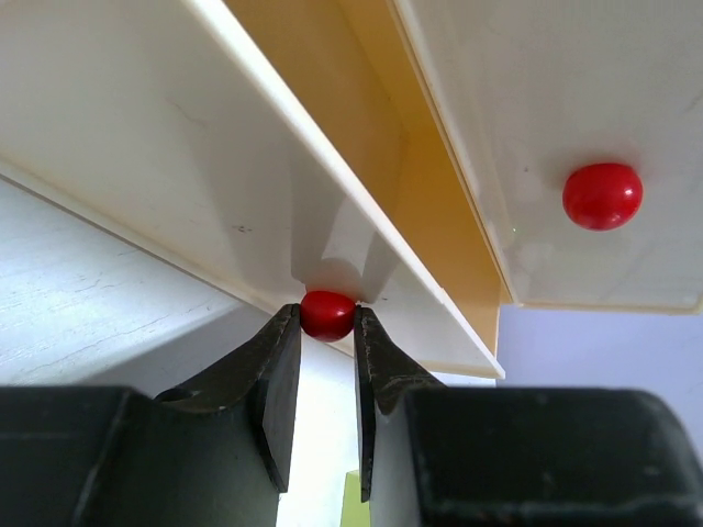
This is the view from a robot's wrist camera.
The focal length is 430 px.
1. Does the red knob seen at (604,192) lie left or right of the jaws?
right
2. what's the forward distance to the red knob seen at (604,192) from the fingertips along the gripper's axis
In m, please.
0.005
